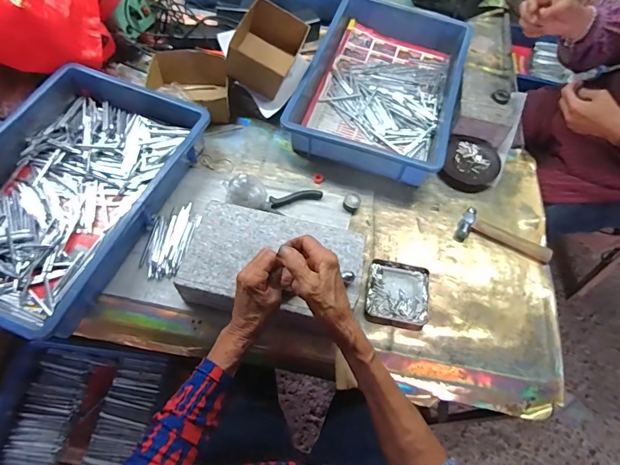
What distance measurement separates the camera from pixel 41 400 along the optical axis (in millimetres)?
749

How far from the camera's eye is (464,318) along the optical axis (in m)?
0.593

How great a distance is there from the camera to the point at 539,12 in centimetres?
65.3

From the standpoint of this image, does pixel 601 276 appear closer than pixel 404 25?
No

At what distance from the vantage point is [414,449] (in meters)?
0.383

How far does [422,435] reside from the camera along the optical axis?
1.274 feet

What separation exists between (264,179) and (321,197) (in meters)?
0.107

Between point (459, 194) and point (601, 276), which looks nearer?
point (459, 194)

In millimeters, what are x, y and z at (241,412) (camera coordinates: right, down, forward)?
(-98, 258, 544)

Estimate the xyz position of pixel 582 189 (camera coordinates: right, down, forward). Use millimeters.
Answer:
(544, -86, 751)

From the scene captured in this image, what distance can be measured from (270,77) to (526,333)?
62.1 cm

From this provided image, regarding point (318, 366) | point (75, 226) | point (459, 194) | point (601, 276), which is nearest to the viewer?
point (318, 366)

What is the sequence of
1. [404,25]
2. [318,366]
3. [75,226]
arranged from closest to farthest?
[318,366] < [75,226] < [404,25]

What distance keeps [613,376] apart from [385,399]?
43.30 inches

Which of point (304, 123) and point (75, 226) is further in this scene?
point (304, 123)

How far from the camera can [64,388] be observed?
765mm

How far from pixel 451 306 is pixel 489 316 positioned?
6.1 centimetres

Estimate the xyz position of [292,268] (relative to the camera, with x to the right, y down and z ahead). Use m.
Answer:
(-0.018, 0.037, 0.394)

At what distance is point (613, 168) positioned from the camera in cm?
73.9

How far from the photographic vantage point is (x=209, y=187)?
0.679 meters

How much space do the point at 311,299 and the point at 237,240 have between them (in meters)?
0.205

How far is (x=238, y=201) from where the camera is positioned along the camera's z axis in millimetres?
619

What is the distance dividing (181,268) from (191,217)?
0.142 metres
